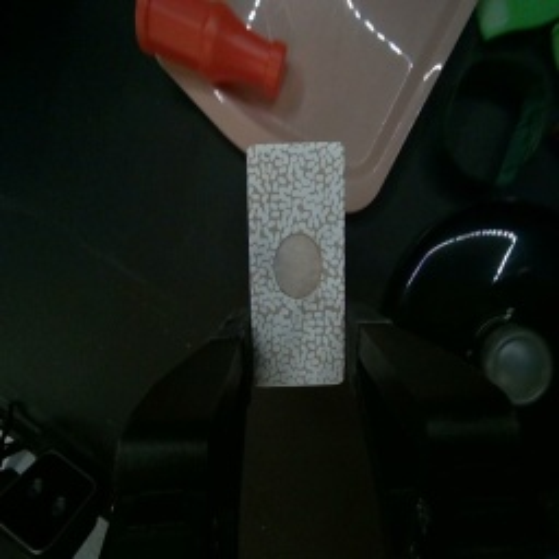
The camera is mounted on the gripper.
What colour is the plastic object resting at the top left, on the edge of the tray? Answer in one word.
Red
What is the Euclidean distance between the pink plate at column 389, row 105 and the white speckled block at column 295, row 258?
9.6 cm
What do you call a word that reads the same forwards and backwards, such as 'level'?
A word that reads the same forwards and backwards is called a palindrome.
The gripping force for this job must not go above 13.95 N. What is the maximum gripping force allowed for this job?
The maximum gripping force allowed is 13.95 N.
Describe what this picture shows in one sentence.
A pale, speckled rectangular block with a plain oval in its middle sits at the gripper, with a pink tray, a red plastic object, a shiny black round object and some green items on a dark surface around it.
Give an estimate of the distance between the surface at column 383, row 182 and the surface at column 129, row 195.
15.5 cm
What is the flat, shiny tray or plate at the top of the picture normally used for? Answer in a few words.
Holding or serving things
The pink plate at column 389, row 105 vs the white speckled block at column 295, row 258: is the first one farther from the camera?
yes
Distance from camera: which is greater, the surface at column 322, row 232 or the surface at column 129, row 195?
the surface at column 129, row 195
